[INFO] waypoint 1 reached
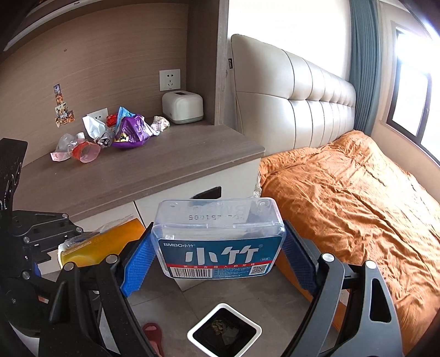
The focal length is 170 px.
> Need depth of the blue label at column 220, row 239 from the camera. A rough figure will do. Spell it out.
ninety millimetres
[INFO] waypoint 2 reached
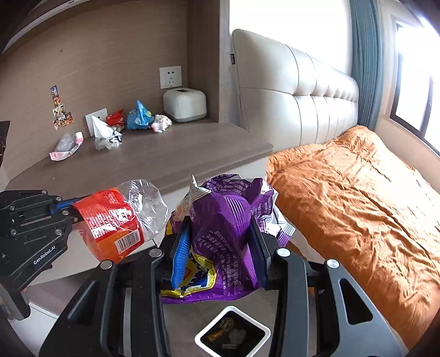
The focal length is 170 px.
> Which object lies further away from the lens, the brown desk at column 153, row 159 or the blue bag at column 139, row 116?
the blue bag
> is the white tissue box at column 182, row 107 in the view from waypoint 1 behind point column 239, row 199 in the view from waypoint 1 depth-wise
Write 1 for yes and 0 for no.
1
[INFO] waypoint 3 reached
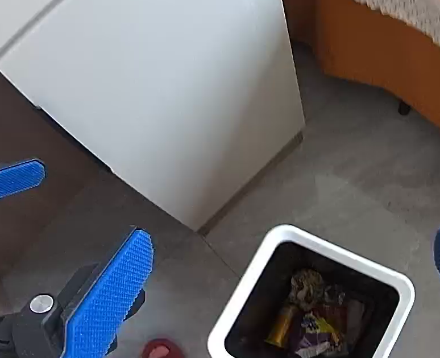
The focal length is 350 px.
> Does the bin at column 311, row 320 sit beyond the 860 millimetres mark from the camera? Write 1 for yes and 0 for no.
0
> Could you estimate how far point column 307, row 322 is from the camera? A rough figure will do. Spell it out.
five hundred seventy-five millimetres
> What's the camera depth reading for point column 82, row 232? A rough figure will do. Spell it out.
nine hundred four millimetres
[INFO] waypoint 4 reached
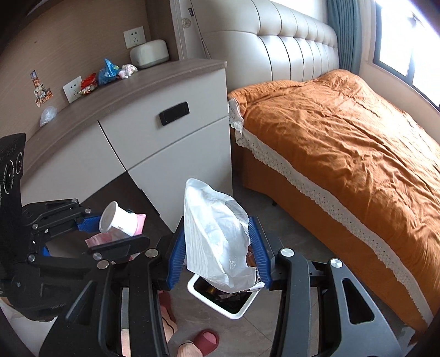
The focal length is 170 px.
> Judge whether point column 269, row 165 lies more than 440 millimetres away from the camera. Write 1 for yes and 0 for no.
1
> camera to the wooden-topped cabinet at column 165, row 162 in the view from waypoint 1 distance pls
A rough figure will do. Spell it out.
three hundred thirty-nine millimetres
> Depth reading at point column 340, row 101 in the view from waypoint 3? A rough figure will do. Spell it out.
eight hundred eleven millimetres
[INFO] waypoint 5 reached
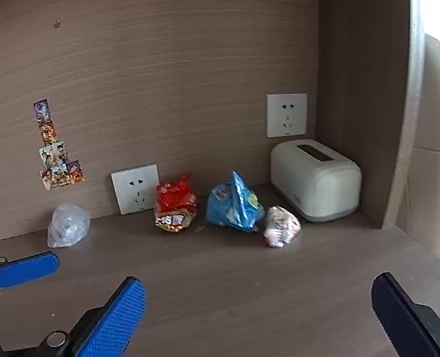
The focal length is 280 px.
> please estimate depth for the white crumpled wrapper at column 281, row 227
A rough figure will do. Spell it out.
three hundred eighty-four millimetres
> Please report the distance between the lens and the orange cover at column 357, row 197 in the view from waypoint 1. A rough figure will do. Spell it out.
six hundred forty-nine millimetres
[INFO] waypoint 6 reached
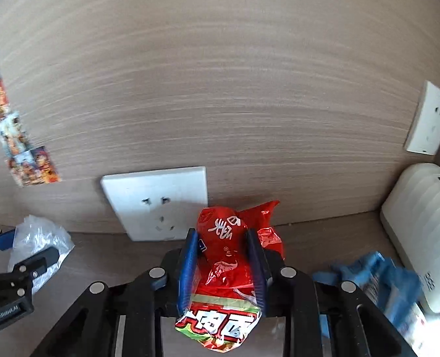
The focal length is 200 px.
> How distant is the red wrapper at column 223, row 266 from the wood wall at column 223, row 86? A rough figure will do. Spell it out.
one hundred twelve millimetres
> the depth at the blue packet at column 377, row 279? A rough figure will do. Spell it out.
eighty-six millimetres
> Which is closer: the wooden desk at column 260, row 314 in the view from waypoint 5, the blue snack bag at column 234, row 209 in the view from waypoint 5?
the wooden desk
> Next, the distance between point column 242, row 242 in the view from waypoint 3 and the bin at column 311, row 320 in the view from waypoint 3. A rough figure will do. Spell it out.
two hundred forty-three millimetres
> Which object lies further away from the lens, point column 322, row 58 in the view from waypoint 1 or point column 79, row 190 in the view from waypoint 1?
point column 322, row 58 in the view from waypoint 1
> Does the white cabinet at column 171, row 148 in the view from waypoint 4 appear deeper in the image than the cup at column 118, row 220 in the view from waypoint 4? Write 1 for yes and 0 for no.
1
